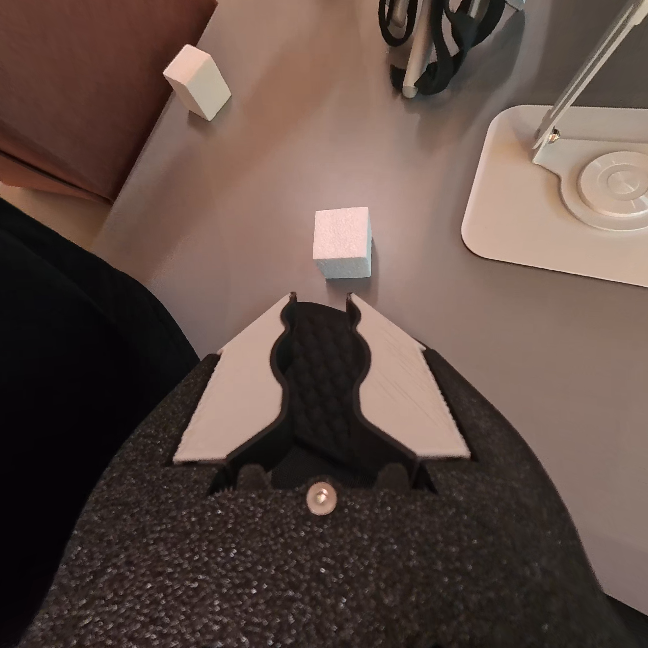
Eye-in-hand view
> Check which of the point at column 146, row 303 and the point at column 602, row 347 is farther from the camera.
point at column 146, row 303
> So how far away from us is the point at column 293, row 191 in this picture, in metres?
0.323
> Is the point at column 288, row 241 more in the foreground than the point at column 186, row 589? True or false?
False
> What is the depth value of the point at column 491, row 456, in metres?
0.063
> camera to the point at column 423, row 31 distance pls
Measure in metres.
0.272
